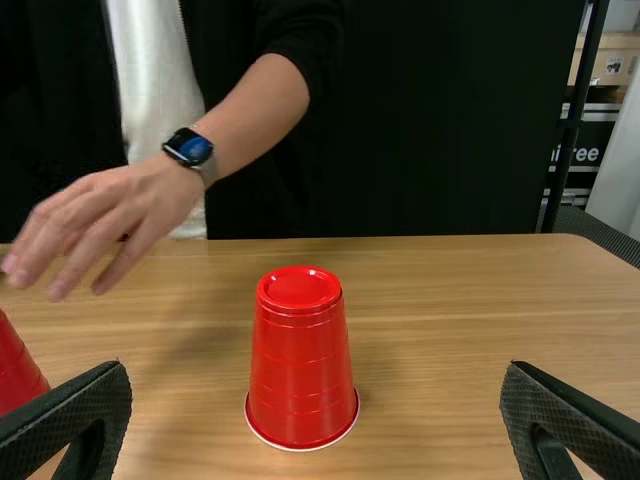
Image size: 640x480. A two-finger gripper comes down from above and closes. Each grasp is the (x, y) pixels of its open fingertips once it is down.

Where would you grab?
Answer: [[239, 331], [361, 326]]

